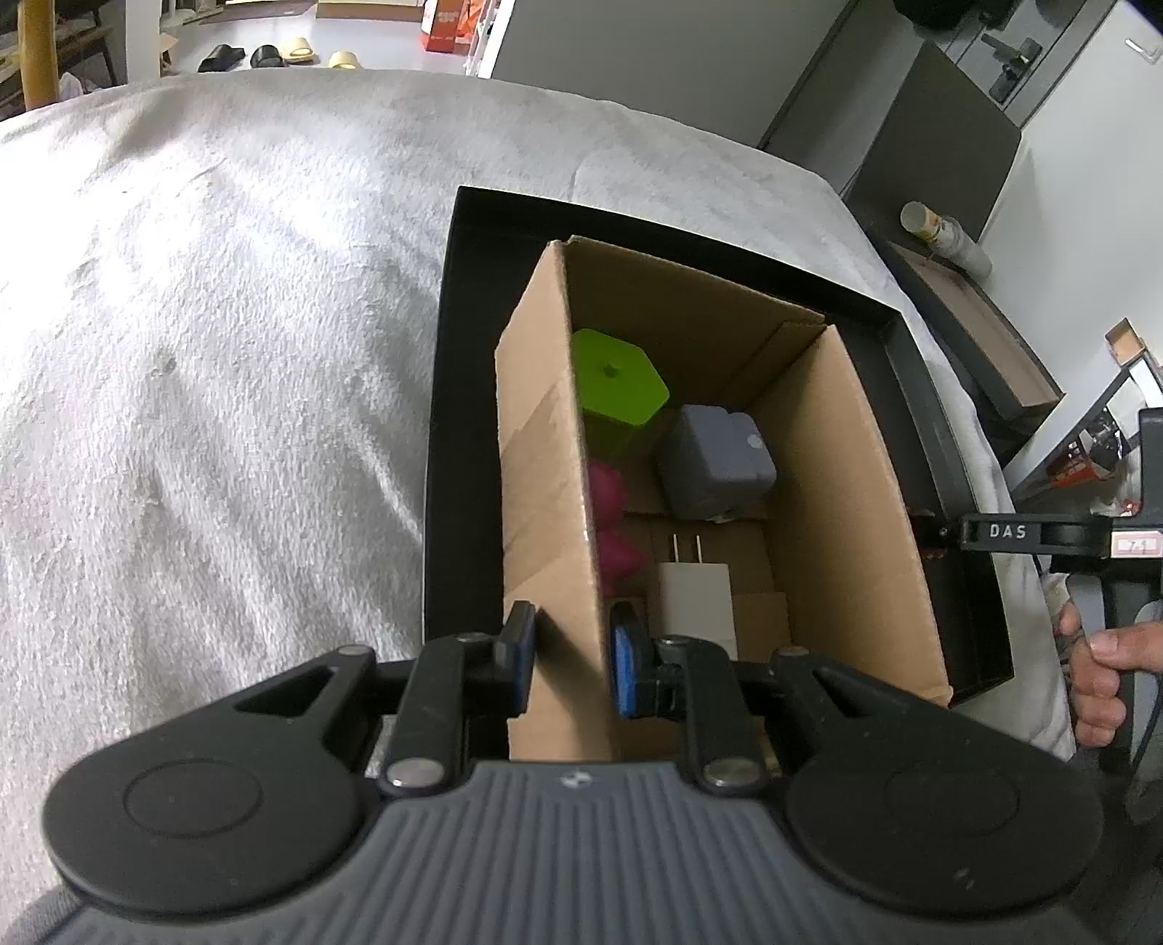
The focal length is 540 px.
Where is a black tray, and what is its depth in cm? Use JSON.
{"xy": [945, 451], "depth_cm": 38.2}
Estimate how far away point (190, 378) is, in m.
0.23
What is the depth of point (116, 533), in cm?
17.9
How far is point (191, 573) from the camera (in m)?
0.19
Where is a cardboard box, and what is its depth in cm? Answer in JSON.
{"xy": [835, 509], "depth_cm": 23.6}
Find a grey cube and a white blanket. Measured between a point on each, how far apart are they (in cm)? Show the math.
Grey cube: pixel (717, 461), depth ≈ 23.2 cm
White blanket: pixel (217, 363), depth ≈ 23.2 cm
Offset across the image ≈ 25.3 cm
Depth offset = 23.2 - 23.2 = 0.0 cm
Straight-line distance = sqrt(offset across the image^2 + depth offset^2) = sqrt(25.3^2 + 0.0^2) = 25.3 cm
